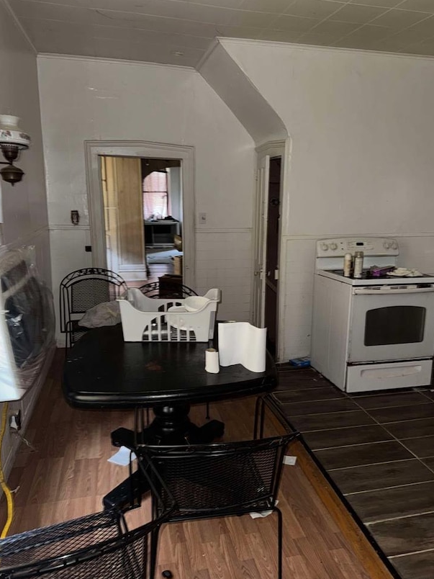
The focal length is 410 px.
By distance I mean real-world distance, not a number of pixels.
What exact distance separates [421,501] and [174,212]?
30.5 feet

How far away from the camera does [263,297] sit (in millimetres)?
4110

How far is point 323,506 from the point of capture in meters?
2.03

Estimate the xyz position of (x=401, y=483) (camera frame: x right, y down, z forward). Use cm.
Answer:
(97, 101, 216)

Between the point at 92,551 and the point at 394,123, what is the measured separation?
3.89 metres

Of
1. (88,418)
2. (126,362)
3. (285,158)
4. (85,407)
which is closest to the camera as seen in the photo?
(85,407)

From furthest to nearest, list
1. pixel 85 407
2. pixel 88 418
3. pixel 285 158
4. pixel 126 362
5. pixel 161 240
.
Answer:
pixel 161 240, pixel 285 158, pixel 88 418, pixel 126 362, pixel 85 407

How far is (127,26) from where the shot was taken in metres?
3.01

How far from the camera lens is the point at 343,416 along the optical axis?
2.85 m

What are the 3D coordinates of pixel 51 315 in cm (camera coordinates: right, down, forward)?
(-90, 14, 223)

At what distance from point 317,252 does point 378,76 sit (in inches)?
63.0

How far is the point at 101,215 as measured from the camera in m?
4.02

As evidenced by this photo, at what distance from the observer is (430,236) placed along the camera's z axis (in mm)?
3954

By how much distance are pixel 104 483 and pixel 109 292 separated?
91.1 inches

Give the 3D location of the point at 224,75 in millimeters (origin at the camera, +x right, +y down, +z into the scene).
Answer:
(68, -1864, 3570)

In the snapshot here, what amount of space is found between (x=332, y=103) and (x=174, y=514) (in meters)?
3.34

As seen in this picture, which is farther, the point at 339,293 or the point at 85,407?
the point at 339,293

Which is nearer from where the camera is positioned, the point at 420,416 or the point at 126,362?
the point at 126,362

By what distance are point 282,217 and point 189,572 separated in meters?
2.71

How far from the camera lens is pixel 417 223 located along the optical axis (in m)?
3.90

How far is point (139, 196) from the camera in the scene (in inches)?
291

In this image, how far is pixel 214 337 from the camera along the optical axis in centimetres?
215

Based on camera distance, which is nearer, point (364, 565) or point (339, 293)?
point (364, 565)
